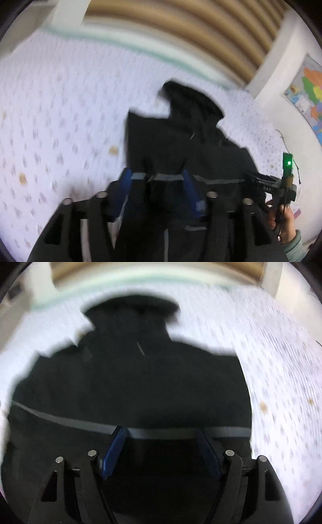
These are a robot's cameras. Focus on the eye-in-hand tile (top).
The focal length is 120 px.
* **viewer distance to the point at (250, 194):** 20.6cm
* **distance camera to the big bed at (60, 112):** 22.1cm
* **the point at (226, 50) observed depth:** 60.0cm
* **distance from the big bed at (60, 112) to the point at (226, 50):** 93.7cm
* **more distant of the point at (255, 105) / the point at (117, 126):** the point at (255, 105)
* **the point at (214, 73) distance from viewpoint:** 72.4cm
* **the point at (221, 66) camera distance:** 68.5cm
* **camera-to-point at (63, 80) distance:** 26.8cm
